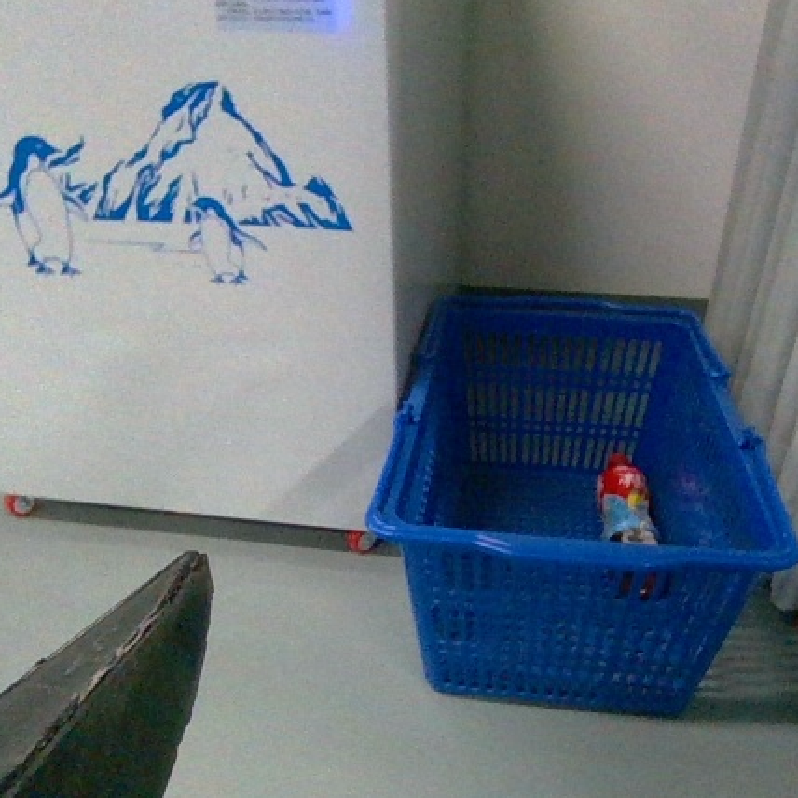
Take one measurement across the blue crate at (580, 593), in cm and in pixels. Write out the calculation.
Real size ≈ 32.8 cm
Edge pixels: (379, 482), (791, 523)
Apparent size = √((791 − 379)² + (523 − 482)²) = 414 px
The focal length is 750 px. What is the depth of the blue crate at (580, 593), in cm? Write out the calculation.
Distance from the camera = focal length × real size ÷ apparent size = 750 × 32.8 ÷ 414 = 59.4 cm
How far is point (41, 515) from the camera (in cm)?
94.0
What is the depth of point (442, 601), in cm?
65.5
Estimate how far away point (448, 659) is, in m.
0.705
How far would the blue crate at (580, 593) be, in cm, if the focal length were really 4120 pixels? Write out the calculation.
Distance from the camera = focal length × real size ÷ apparent size = 4120 × 32.8 ÷ 414 = 326.4 cm
